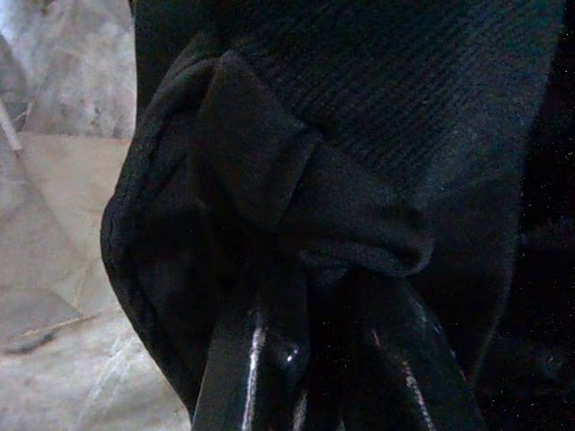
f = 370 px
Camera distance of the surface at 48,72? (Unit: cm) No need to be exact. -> ~98 centimetres
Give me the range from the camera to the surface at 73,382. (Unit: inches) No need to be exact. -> ~26 inches
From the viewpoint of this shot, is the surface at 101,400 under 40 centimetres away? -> no
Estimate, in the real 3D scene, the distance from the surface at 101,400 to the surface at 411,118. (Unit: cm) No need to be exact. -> ~79 centimetres
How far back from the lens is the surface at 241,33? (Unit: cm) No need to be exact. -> ~6 centimetres
